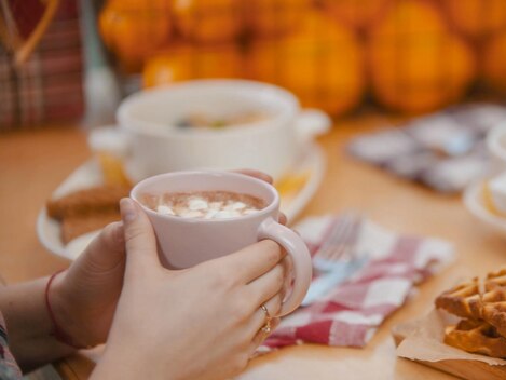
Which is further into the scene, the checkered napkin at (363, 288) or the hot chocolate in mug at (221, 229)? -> The more distant is the checkered napkin.
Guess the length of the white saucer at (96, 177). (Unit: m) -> Looks like 0.209 m.
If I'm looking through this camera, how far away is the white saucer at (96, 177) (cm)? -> Maybe 92.3 cm.
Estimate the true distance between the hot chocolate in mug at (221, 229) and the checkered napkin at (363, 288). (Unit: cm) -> It's about 16.5 cm.
